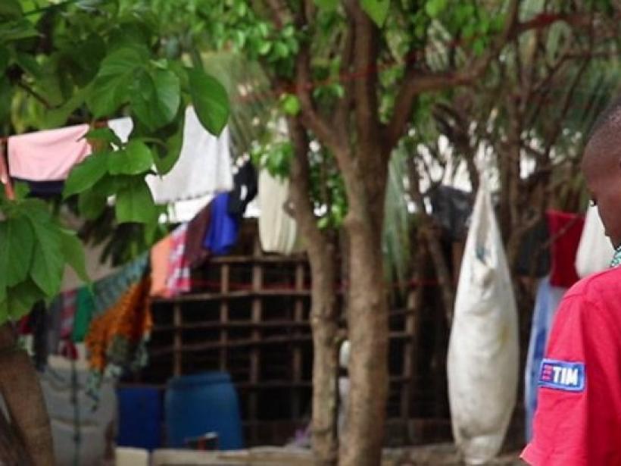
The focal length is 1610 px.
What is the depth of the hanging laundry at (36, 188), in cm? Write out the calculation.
Edges: (14, 179), (63, 181)
Physical span ≈ 25.9 cm
Apparent span = sqrt((63 - 14)^2 + (181 - 179)^2) = 49 px
Distance from the camera = focal length * physical span / apparent span = 1610 * 25.9 / 49 = 851.0 cm
